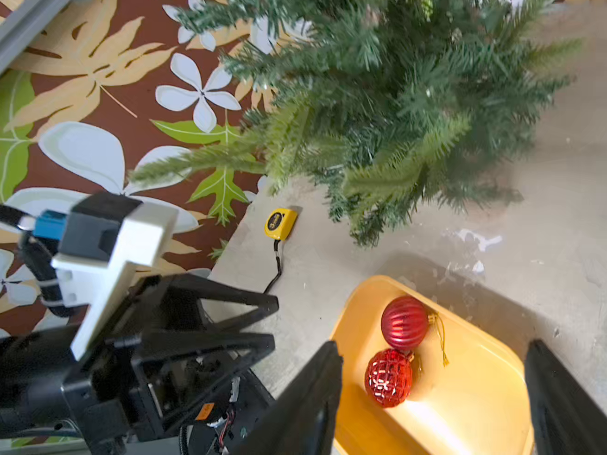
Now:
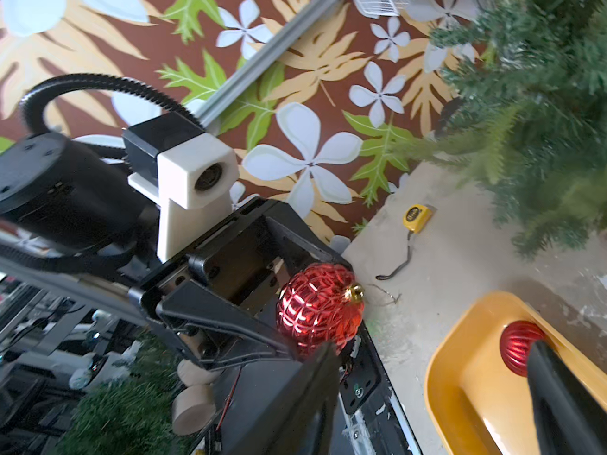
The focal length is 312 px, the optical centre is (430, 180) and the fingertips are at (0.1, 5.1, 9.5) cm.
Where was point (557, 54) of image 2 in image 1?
[336, 28]
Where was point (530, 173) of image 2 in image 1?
[357, 156]
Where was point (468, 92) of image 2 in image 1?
[260, 82]
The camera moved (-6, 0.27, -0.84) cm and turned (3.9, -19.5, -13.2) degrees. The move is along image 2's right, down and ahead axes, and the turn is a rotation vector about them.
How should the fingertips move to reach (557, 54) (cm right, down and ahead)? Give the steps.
Same point in image 1: (336, 28)
Lens distortion: small
Corrected for the turn = (336, 28) rotated by (-3.9, 19.5, 13.2) degrees = (478, 52)
Parallax in x = 478 - 557 = -79 px
Pixels from centre = 478 - 430 = 48 px
Depth = (focal length * move right - pixels from centre * move ahead) / parallax = (312 * (-6) - 48 * (-0.84)) / (-79) = (-1872 - (-40.32)) / (-79) = -1831.68 / (-79) = 23.2 cm
Right of the camera ~ 9.4 cm
Down from the camera ~ -8.7 cm
From the fingertips = (right, down, depth) - fingertips = (9.4, -8.7, 23.2) - (0.1, 5.1, 9.5) = (9.3, -13.8, 13.7) cm
Between the fingers? no
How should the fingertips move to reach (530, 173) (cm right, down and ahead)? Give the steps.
Same point in image 1: (357, 156)
Lens distortion: small
Corrected for the turn = (357, 156) rotated by (-3.9, 19.5, 13.2) degrees = (469, 174)
Parallax in x = 469 - 530 = -61 px
Pixels from centre = 469 - 430 = 39 px
Depth = (focal length * move right - pixels from centre * move ahead) / parallax = (312 * (-6) - 39 * (-0.84)) / (-61) = (-1872 - (-32.76)) / (-61) = -1839.24 / (-61) = 30.2 cm
Right of the camera = (x - centre x) * depth / focal length = (530 - 430) * 30.2 / 312 = 9.7 cm
Down from the camera = (y - centre y) * depth / focal length = (173 - 180) * 30.2 / 312 = -0.7 cm
From the fingertips = (right, down, depth) - fingertips = (9.7, -0.7, 30.2) - (0.1, 5.1, 9.5) = (9.6, -5.8, 20.7) cm
Between the fingers? no
